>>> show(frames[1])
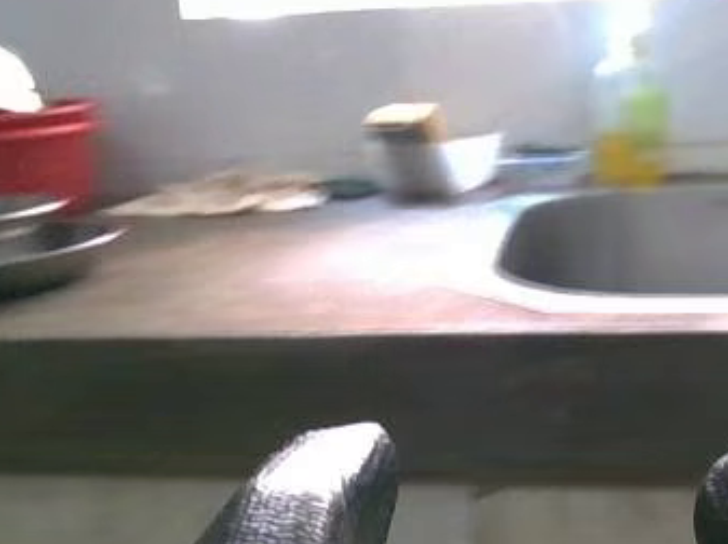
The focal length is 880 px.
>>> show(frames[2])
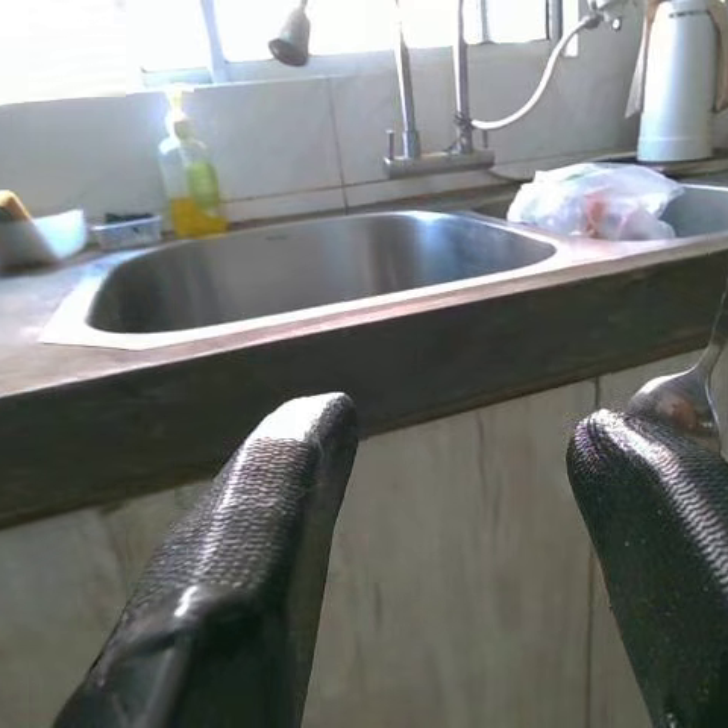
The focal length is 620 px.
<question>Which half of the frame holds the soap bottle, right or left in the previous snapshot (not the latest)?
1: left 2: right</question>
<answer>2</answer>
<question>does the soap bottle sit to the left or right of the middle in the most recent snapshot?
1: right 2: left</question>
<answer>2</answer>
